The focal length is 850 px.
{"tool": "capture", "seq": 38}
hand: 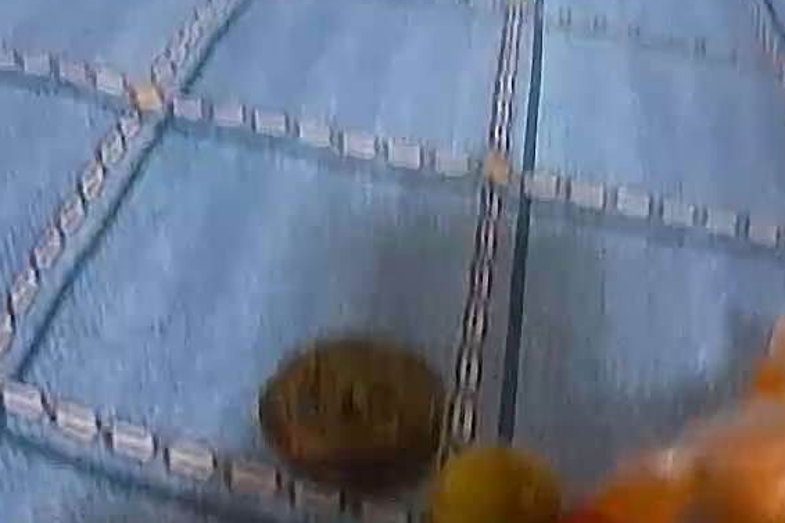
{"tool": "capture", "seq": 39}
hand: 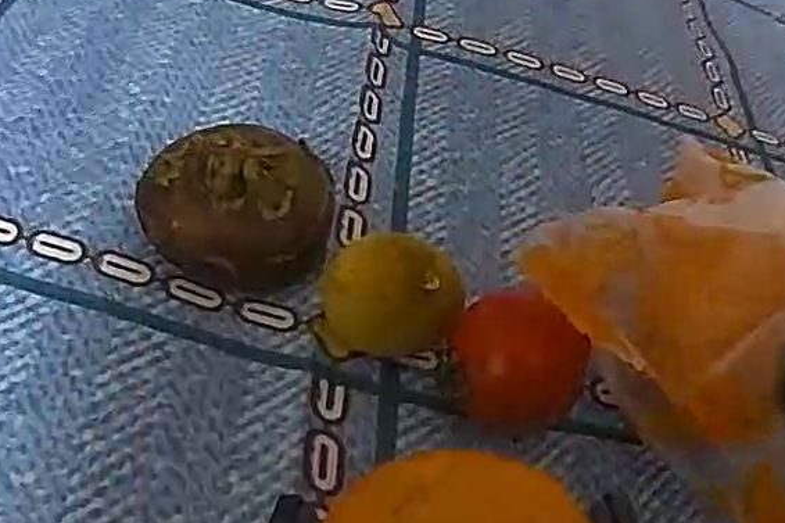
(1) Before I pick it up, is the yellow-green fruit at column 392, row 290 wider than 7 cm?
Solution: No.
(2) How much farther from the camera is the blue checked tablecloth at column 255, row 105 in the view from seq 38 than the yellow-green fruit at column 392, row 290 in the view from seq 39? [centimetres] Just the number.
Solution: 12.5
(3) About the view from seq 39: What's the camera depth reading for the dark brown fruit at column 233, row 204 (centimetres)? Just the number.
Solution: 16.6
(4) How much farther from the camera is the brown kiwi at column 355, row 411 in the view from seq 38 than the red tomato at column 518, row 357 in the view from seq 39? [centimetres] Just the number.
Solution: 2.8
